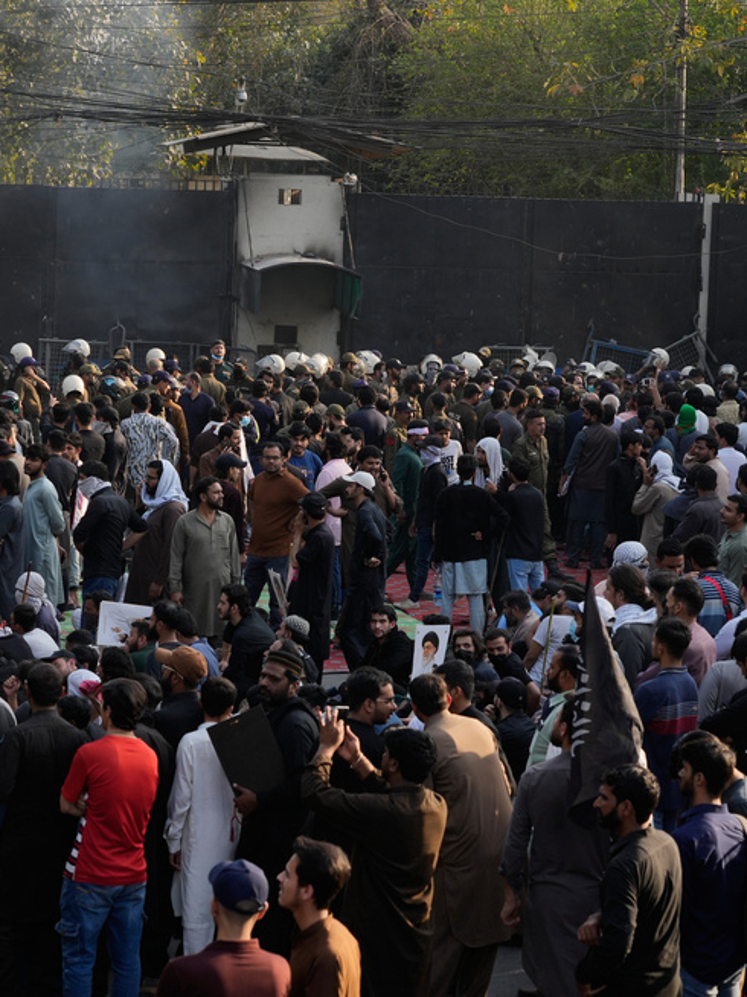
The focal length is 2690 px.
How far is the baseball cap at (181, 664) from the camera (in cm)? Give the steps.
Edges: (156, 648), (199, 685)
Actual span ≈ 26.9 cm
Apparent span = √((199 − 156)² + (685 − 648)²) = 57 px
Depth = focal length × actual span / apparent span = 2690 × 26.9 / 57 = 1269.5 cm
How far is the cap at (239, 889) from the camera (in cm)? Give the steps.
Edges: (210, 883), (269, 884)
Actual span ≈ 18.9 cm
Apparent span = √((269 − 210)² + (884 − 883)²) = 59 px
Depth = focal length × actual span / apparent span = 2690 × 18.9 / 59 = 861.7 cm
